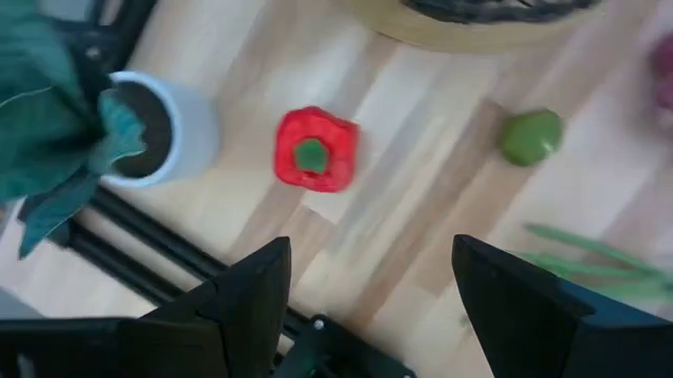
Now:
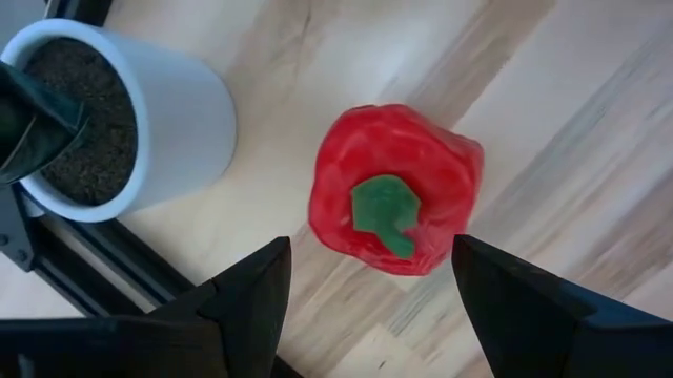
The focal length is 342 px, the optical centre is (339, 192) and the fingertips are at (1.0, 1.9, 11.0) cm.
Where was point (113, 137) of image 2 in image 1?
[156, 136]
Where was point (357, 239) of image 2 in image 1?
[300, 174]
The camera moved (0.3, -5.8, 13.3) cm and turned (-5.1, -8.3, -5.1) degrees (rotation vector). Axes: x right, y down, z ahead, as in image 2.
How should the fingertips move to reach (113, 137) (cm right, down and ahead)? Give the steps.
Match in image 1: (156, 136)
Lens distortion: small
Without the rotation = (156, 136) rotated by (5.1, 8.3, 5.1) degrees = (219, 95)
Disparity in x = 219 - 113 = 106 px
Pixels from centre = 219 - 339 = -120 px
Depth = (focal length * move right - pixels from centre * move ahead) / disparity = (342 * 0.3 - (-120) * 13.3) / 106 = (102.6 - (-1596)) / 106 = 1698.6 / 106 = 16.0 cm
Right of the camera = (x - centre x) * depth / focal length = (113 - 339) * 16.0 / 342 = -10.6 cm
Down from the camera = (y - centre y) * depth / focal length = (137 - 192) * 16.0 / 342 = -2.6 cm
Offset = (right, down, depth) - fingertips = (-10.6, -2.6, 16.0) - (1.0, 1.9, 11.0) = (-11.6, -4.5, 5.0) cm
If I closed now, would that point be between the fingertips? no
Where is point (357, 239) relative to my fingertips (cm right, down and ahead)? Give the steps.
Match in image 1: (300, 174)
Lens distortion: small
Without the rotation = (300, 174) rotated by (5.1, 8.3, 5.1) degrees = (353, 142)
Disparity in y = 142 - 239 = -97 px
Pixels from centre = 142 - 192 = -50 px
Depth = (focal length * move down - pixels from centre * move ahead) / disparity = (342 * (-5.8) - (-50) * 13.3) / (-97) = (-1983.6 - (-665)) / (-97) = -1318.6 / (-97) = 13.6 cm
Right of the camera = (x - centre x) * depth / focal length = (357 - 339) * 13.6 / 342 = 0.7 cm
Down from the camera = (y - centre y) * depth / focal length = (239 - 192) * 13.6 / 342 = 1.9 cm
Offset = (right, down, depth) - fingertips = (0.7, 1.9, 13.6) - (1.0, 1.9, 11.0) = (-0.3, 0.0, 2.6) cm
If I closed now, would that point be between the fingertips? no
